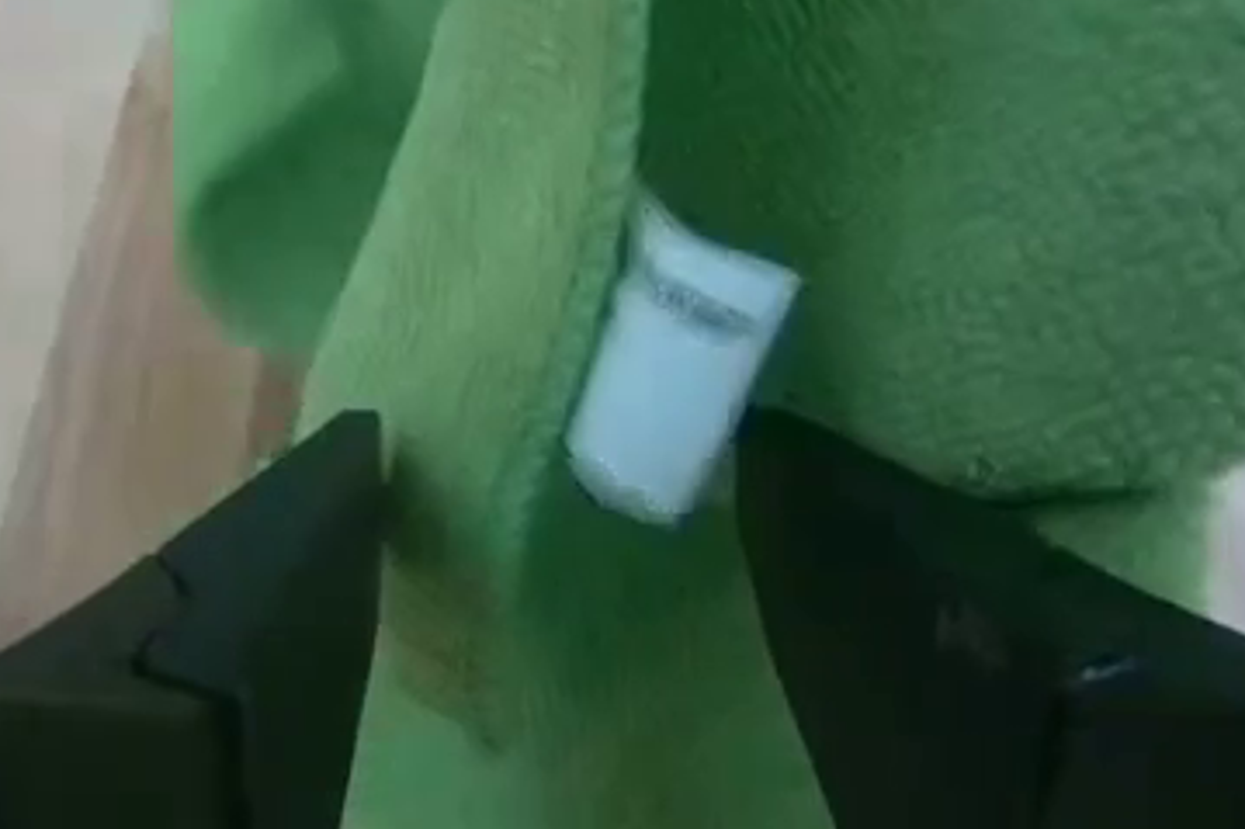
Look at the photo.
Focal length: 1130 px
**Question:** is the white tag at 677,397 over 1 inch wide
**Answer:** No

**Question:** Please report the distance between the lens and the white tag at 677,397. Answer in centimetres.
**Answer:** I'd estimate 8.7 centimetres.

